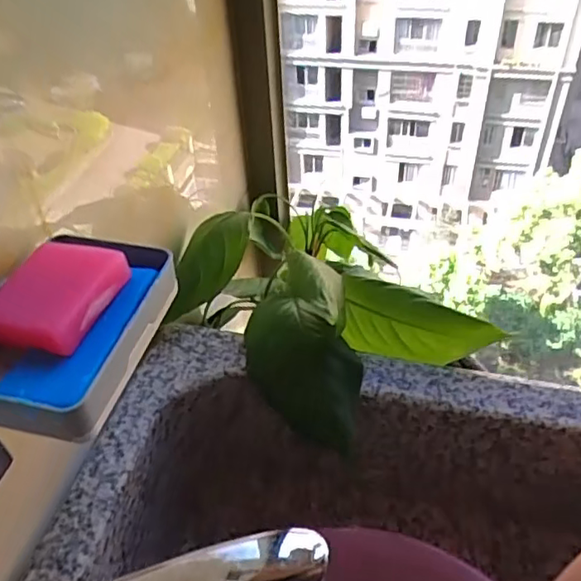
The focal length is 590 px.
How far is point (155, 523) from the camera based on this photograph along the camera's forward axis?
0.49 metres

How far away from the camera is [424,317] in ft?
1.70

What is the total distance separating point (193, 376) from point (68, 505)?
14.1 centimetres

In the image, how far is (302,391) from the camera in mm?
508

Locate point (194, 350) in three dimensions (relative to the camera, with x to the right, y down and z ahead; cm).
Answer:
(-8.7, 5.5, 53.8)

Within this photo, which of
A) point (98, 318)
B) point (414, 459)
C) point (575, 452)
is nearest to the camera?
point (98, 318)

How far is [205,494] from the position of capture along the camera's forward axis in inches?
23.02

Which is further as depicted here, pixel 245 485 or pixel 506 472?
pixel 245 485

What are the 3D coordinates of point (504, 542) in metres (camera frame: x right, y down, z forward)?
(0.210, 0.247, 0.576)

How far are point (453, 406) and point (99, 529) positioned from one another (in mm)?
290

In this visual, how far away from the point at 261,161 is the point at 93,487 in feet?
1.57

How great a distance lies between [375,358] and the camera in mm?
524

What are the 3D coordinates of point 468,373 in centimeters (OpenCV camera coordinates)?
(15.4, 7.2, 50.8)

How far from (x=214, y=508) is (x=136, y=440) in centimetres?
16.4

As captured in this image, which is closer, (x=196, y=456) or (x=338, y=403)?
(x=338, y=403)

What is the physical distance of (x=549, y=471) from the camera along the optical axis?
511 mm

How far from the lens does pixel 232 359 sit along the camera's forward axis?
52.7 centimetres

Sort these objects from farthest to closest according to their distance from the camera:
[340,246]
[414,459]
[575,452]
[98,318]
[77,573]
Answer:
[340,246]
[414,459]
[575,452]
[77,573]
[98,318]

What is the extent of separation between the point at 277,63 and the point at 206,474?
45.5 centimetres

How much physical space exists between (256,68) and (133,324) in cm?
46.6

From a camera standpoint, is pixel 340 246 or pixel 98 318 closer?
pixel 98 318

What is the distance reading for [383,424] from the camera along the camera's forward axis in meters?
0.52

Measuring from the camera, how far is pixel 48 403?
0.925 ft
